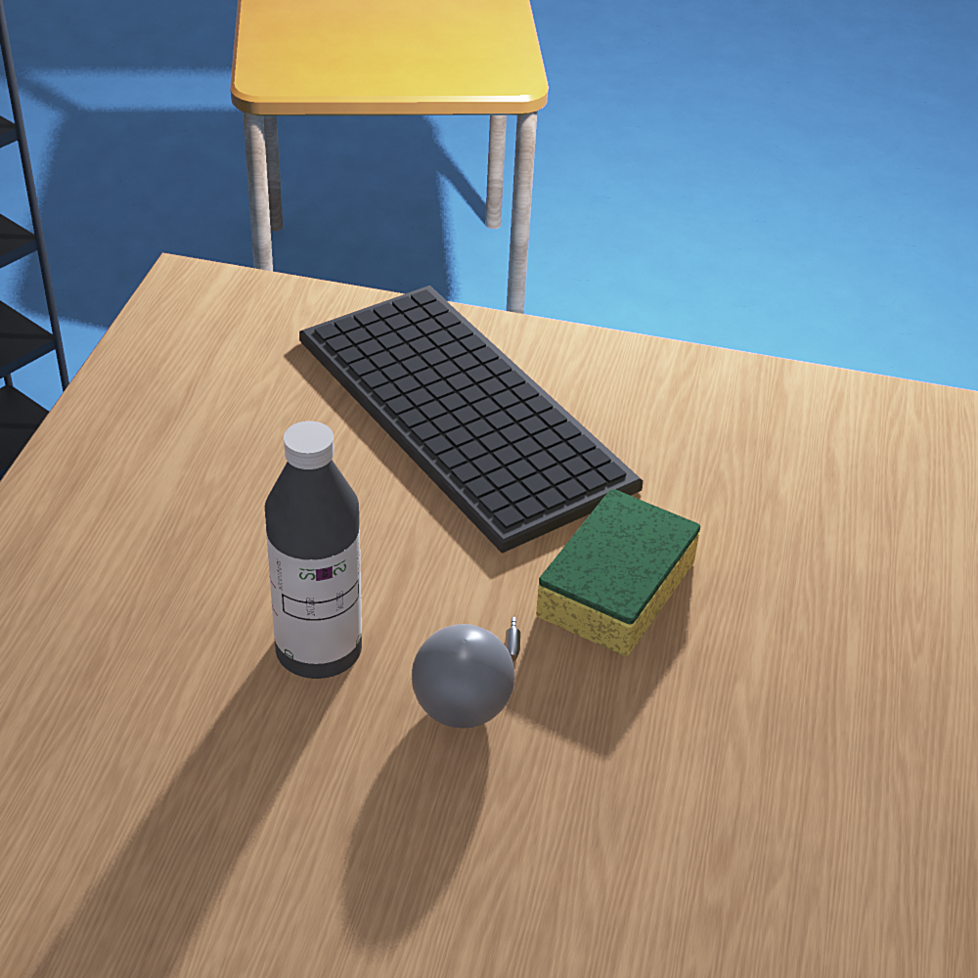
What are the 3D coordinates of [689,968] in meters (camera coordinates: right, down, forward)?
(0.115, 0.275, 0.907)

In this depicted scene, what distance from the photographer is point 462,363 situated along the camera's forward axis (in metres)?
1.29

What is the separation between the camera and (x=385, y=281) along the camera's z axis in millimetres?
2636

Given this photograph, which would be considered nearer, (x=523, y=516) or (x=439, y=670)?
(x=439, y=670)

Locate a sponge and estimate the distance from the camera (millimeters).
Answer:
(617, 571), 1091 millimeters

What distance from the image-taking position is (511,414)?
1247 millimetres

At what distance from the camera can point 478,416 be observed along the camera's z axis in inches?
48.97

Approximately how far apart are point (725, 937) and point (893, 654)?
0.876 feet

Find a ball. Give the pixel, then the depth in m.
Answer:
(463,676), 0.988 m

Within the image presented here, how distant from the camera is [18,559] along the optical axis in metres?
1.13

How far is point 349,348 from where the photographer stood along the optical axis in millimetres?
1302

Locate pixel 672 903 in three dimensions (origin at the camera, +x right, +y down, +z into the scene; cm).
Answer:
(10.9, 24.6, 93.9)

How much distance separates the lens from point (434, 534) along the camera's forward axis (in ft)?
3.83

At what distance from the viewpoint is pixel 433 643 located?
1005 millimetres

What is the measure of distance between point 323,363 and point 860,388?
0.45m

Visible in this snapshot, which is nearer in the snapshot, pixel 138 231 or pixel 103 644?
pixel 103 644

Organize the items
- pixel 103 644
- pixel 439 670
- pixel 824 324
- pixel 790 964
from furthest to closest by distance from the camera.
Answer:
1. pixel 824 324
2. pixel 103 644
3. pixel 439 670
4. pixel 790 964

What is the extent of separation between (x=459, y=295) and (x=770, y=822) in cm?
172.5

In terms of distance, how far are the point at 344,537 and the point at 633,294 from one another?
1.72m
